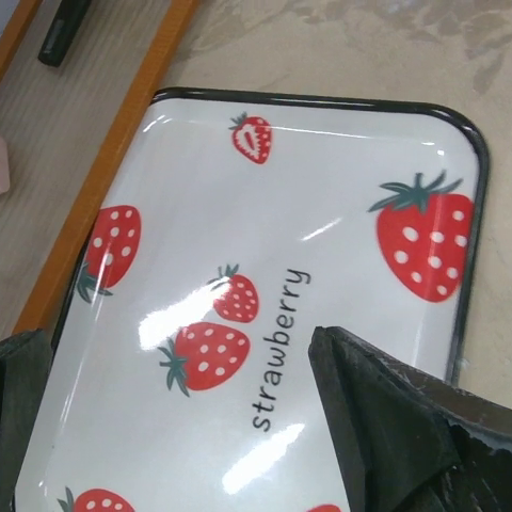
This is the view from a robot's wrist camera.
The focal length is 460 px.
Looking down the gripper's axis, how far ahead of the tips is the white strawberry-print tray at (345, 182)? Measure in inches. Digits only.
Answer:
6.8
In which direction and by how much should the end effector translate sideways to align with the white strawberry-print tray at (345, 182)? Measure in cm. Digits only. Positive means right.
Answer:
10.4
